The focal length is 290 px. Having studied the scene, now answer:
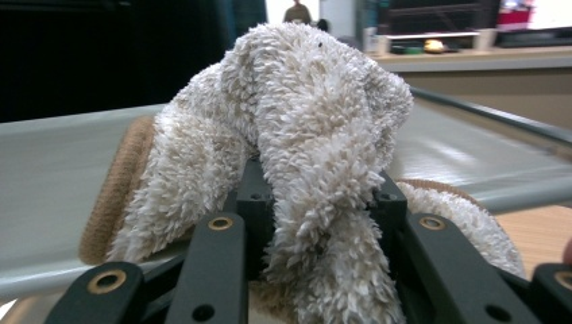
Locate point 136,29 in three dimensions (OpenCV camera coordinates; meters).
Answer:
(-0.659, -0.588, 1.292)

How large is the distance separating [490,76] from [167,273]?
1649mm

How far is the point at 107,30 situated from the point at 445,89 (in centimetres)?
155.1

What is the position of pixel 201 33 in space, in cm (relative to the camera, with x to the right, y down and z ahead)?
(-38.1, -58.6, 133.1)

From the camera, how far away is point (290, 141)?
0.078 metres

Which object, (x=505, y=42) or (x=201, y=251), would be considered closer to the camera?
(x=201, y=251)

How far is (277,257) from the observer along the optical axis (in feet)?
0.245

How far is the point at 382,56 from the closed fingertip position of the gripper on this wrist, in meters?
1.558

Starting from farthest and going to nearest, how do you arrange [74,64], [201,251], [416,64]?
[416,64]
[74,64]
[201,251]

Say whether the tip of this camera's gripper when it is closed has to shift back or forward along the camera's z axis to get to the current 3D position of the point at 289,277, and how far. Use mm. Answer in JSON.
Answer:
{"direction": "back", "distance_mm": 37}

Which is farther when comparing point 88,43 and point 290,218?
point 88,43

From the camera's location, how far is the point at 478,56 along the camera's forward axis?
4.344 ft

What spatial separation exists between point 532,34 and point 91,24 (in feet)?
6.611

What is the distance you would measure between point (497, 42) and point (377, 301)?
185.8cm

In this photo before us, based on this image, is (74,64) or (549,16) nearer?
(74,64)

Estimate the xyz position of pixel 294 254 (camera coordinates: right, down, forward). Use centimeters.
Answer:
(0.2, 2.3, 7.3)

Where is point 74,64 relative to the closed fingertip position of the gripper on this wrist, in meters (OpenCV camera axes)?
(-0.856, -0.399, 1.058)

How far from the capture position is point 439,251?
6.0 centimetres

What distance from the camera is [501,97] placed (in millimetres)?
1354

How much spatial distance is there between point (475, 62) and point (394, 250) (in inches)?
61.62

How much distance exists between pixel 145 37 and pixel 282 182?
150.2 cm

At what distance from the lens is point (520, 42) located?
142.5 cm

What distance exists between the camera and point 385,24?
5.390ft

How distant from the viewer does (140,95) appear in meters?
1.409

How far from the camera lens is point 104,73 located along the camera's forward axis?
1270mm

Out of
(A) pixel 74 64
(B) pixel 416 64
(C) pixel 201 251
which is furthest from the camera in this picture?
(B) pixel 416 64

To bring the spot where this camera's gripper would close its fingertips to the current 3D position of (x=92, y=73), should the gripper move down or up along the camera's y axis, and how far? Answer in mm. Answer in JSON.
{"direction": "up", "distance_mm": 379}
